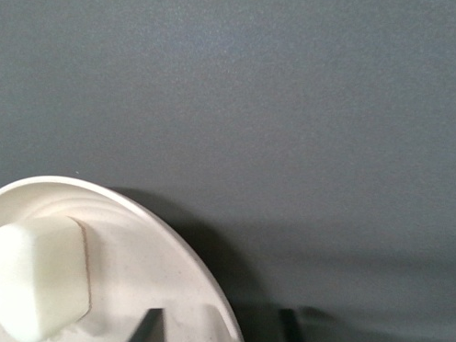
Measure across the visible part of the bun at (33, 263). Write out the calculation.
Real span: about 5.8 cm
Edge pixels: (29, 218), (41, 340)
Apparent span = sqrt((41 - 29)^2 + (340 - 218)^2) = 123 px
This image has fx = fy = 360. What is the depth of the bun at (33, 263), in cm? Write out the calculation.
Distance from the camera = focal length * real span / apparent span = 360 * 5.8 / 123 = 17.0 cm
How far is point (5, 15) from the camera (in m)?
0.190
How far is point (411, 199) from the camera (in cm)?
13.9
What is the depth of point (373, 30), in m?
0.132
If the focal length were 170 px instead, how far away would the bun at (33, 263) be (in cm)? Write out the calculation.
Distance from the camera = focal length * real span / apparent span = 170 * 5.8 / 123 = 8.0 cm
